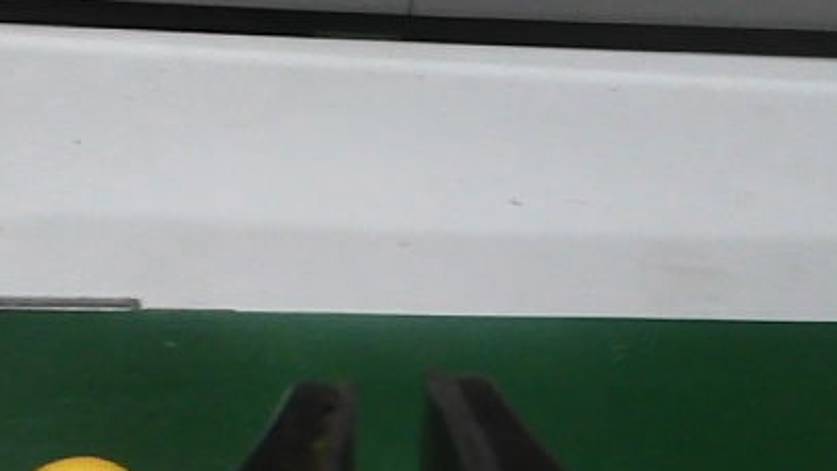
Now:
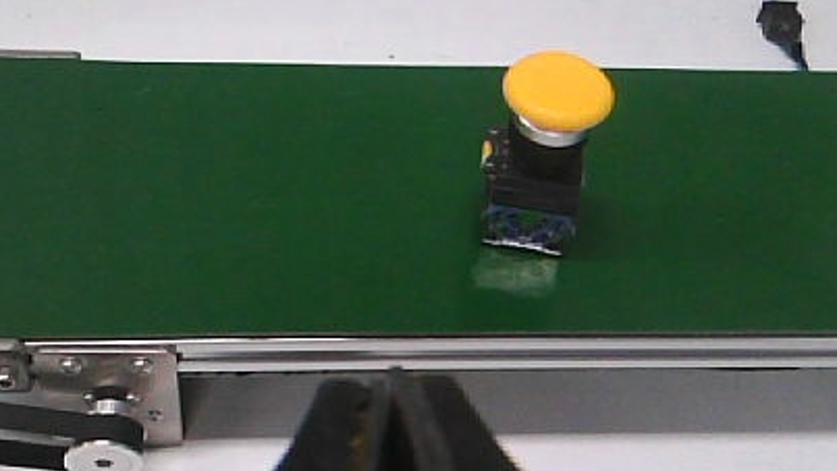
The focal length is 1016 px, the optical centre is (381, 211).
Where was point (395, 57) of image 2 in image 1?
[527, 203]
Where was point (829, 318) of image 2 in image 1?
out of view
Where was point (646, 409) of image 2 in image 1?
out of view
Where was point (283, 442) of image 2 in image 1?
out of view
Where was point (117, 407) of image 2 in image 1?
out of view
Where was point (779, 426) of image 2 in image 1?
out of view
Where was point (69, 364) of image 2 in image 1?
out of view
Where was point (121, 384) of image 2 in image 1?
out of view
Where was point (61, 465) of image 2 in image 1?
out of view
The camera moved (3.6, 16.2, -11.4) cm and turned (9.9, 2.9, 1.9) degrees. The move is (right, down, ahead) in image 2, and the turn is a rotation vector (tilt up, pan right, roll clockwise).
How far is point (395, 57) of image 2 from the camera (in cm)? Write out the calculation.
In image 1: (527, 203)
Lens distortion: small
Without the rotation = (527, 203) rotated by (-9.9, -2.9, -1.9) degrees = (479, 376)
Disparity in y = 376 - 57 = 319 px
Pixels from centre = 376 - 211 = 165 px
Depth = (focal length * move down - pixels from centre * move ahead) / disparity = (1016 * 16.2 - 165 * (-11.4)) / 319 = (16459.2 - (-1881)) / 319 = 18340.2 / 319 = 57.5 cm
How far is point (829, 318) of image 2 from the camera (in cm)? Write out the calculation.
In image 1: out of view, so can't triangulate
Depth ≈ 38.2 cm
